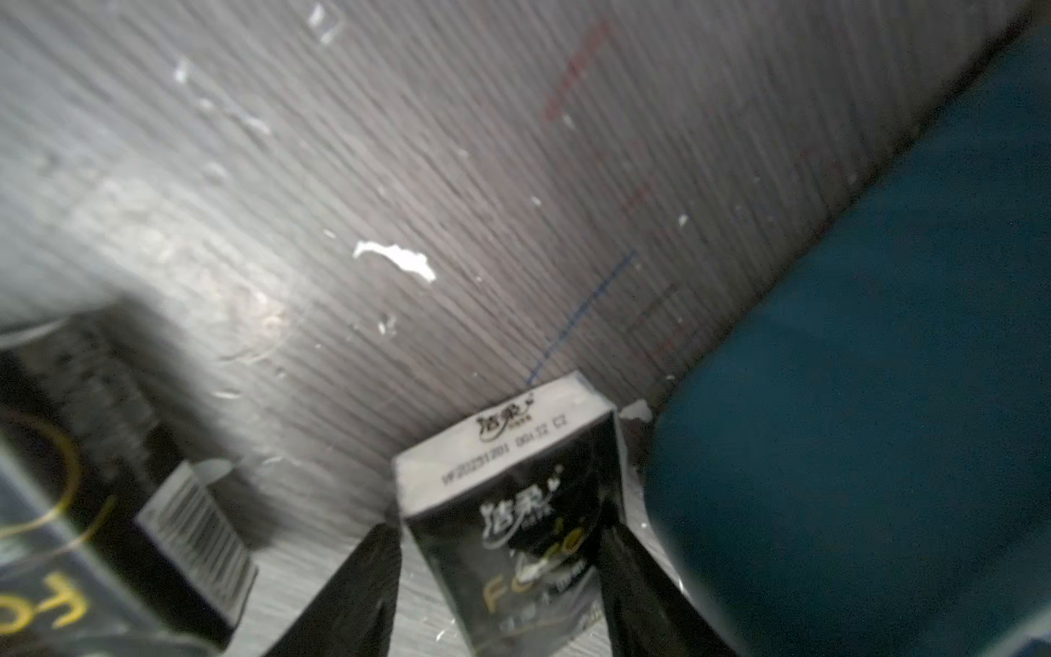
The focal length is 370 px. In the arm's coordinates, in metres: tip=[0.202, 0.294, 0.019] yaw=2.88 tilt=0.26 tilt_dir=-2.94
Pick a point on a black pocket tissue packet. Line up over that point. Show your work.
Black pocket tissue packet: at (511, 501)
Where the gripper would land: (510, 540)
Gap right in the picture ≈ -0.002 m
Gap up in the picture ≈ 0.023 m
Picture right, in the arm's axes = (cos(yaw), sin(yaw)) = (cos(2.88), sin(2.88)) = (-0.966, 0.259)
Picture up, in the arm's axes = (-sin(yaw), cos(yaw)) = (-0.259, -0.966)
Move = gap right * picture right + gap up * picture up = -0.002 * (-0.966, 0.259) + 0.023 * (-0.259, -0.966) = (-0.004, -0.023) m
New position = tip + move = (0.202, 0.294) + (-0.004, -0.023) = (0.198, 0.271) m
Length of the move = sqrt((-0.004)^2 + (-0.023)^2) = 0.023 m
Lined up already (within 0.02 m)? 0.023 >= 0.02, so no
